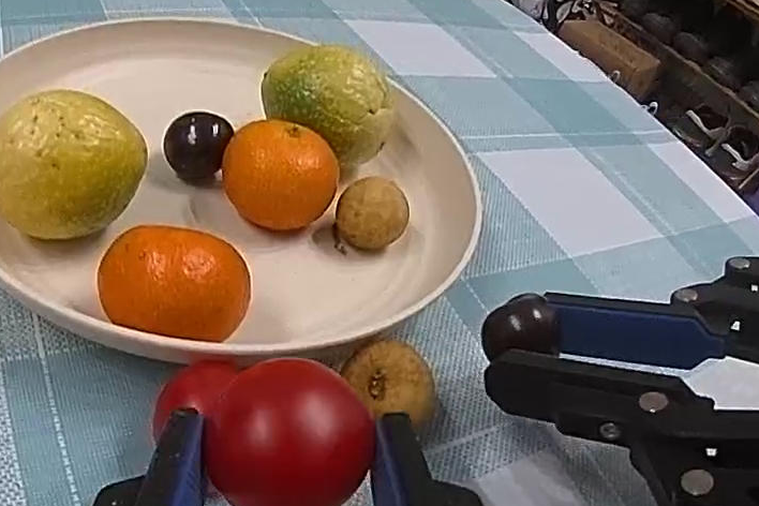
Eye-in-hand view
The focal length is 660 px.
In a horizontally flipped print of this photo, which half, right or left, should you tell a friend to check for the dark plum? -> right
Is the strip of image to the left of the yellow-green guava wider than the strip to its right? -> no
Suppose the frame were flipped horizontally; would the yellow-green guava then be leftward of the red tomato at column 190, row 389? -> no
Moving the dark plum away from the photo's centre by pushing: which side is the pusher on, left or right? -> right
